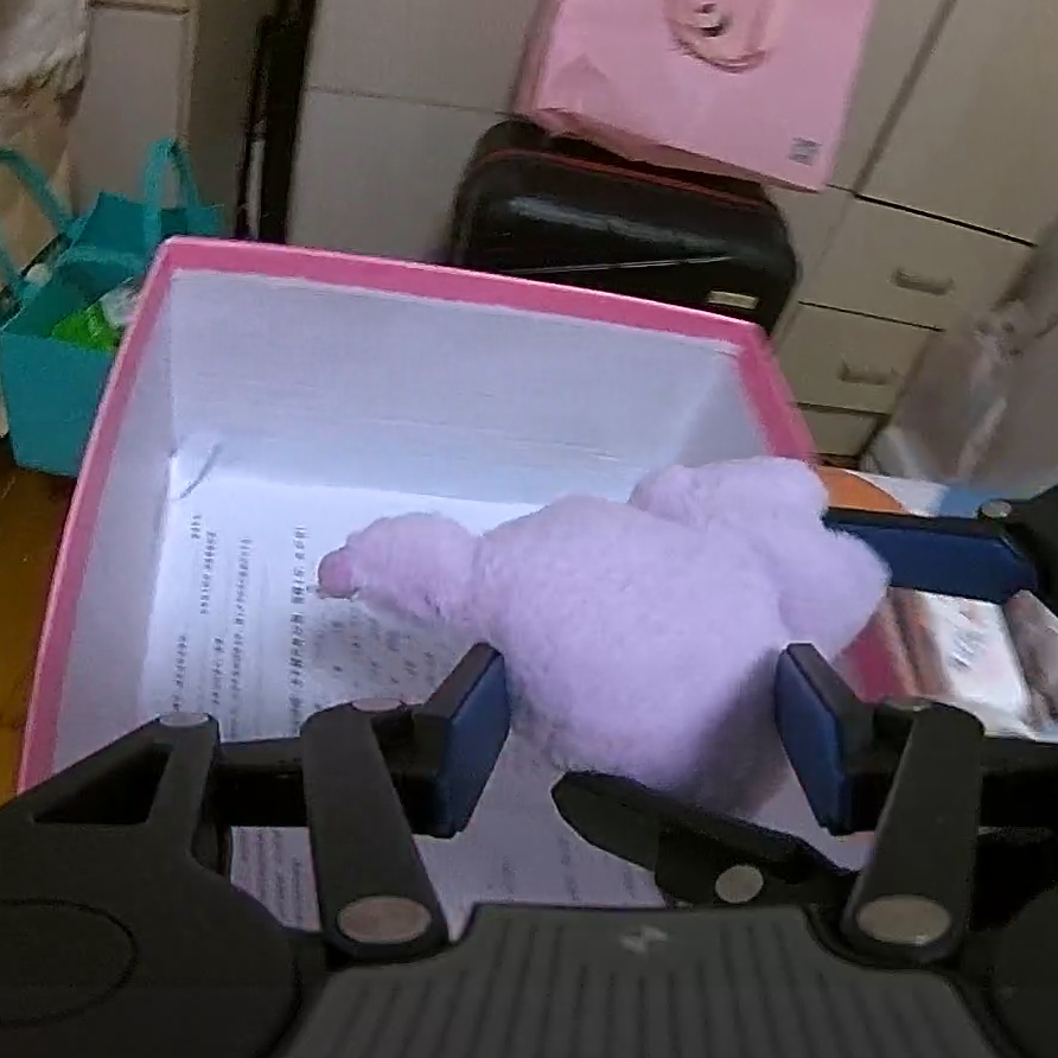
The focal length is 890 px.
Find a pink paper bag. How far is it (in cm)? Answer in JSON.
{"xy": [696, 38], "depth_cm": 80.2}
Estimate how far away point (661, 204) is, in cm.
86.6
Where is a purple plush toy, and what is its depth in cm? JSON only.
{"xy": [643, 622], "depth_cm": 15.3}
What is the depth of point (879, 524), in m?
0.200
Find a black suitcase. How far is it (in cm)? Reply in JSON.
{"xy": [552, 209], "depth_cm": 82.4}
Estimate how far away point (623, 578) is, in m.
0.159
